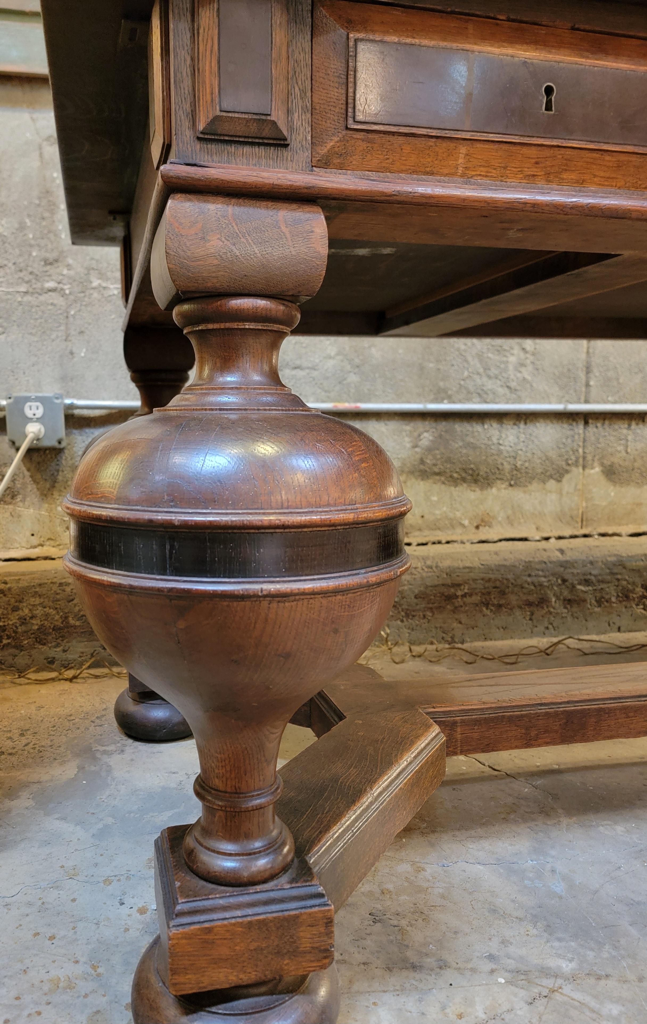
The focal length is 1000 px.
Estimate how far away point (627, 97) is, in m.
0.776
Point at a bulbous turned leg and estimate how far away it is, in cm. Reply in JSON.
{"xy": [235, 605], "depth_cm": 63.0}
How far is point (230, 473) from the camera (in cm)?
63.5
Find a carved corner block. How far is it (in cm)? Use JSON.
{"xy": [237, 924], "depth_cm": 68.3}
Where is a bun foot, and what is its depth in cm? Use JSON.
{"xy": [149, 718], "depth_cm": 138.4}
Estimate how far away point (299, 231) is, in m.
0.698
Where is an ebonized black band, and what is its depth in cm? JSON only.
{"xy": [235, 550], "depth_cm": 63.3}
